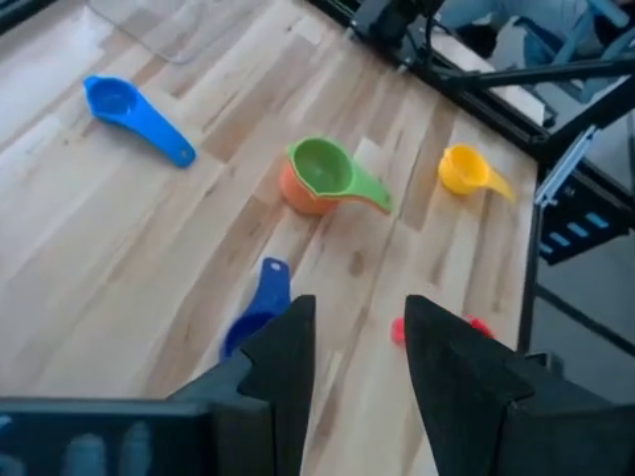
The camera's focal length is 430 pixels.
Out of the spot at (622, 317) and the orange cup at pixel (302, 195), closest to the camera is the orange cup at pixel (302, 195).
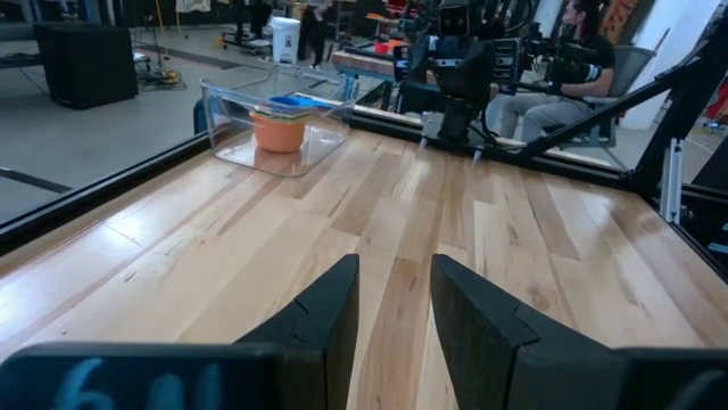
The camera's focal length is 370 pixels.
Out of the spot at (142, 112) and the basket at pixel (228, 114), closest to the camera is the basket at pixel (228, 114).
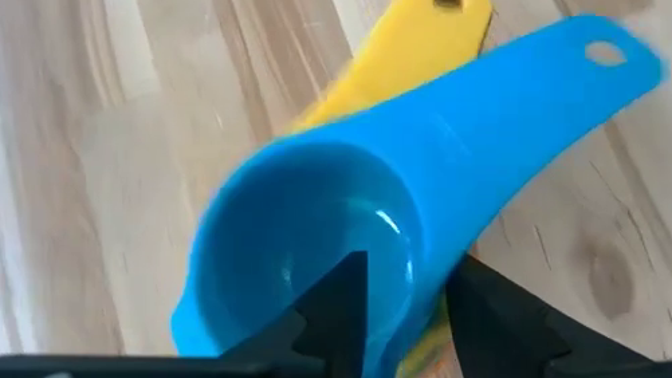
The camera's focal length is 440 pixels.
Out of the teal-blue cup at pixel (342, 220) and the spot at (509, 319), closest to the camera is the spot at (509, 319).
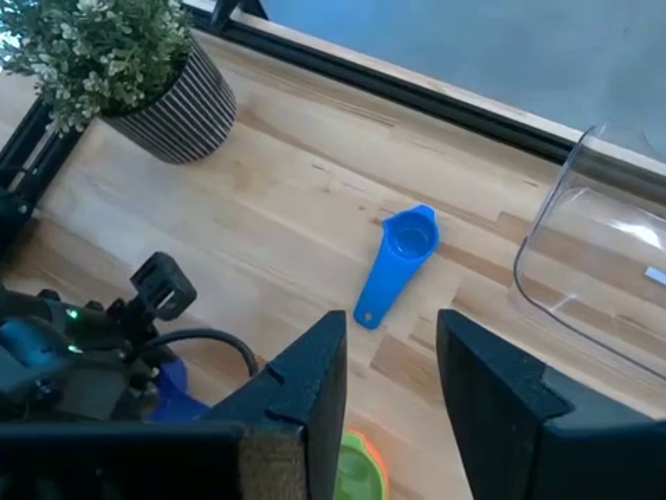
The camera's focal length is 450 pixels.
Out of the potted plant at pixel (125, 63) and the blue measuring cup at pixel (394, 264), closest to the camera is the potted plant.
